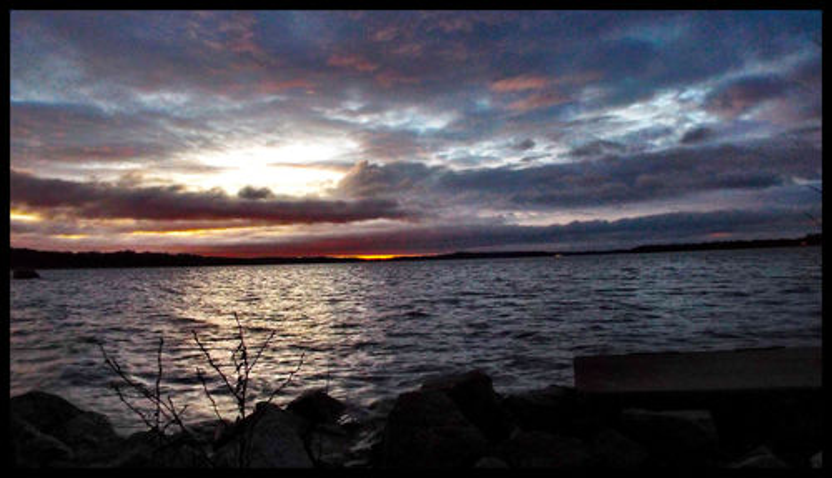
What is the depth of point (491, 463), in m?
5.605
